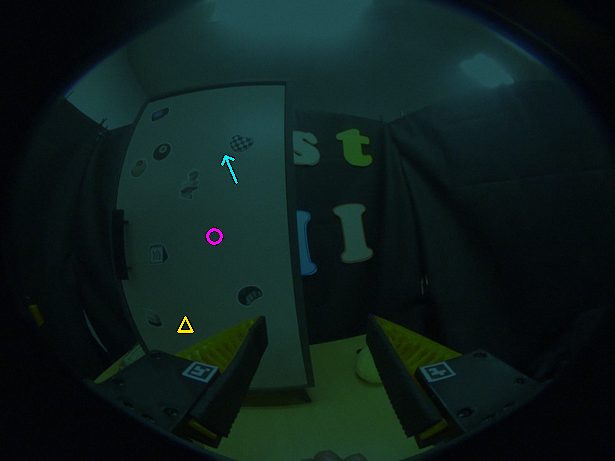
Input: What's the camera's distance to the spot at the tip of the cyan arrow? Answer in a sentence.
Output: The spot at the tip of the cyan arrow appears at a camera distance of 33.7 cm.
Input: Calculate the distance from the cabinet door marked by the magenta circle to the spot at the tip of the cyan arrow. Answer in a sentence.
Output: The distance separating the cabinet door marked by the magenta circle and the spot at the tip of the cyan arrow is roughly 16.7 cm.
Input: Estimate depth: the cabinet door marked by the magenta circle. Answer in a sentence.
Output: The cabinet door marked by the magenta circle has a depth from the camera of 32.4 cm.
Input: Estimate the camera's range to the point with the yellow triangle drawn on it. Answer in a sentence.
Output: The camera's distance to the point with the yellow triangle drawn on it comes out to 29.7 cm.
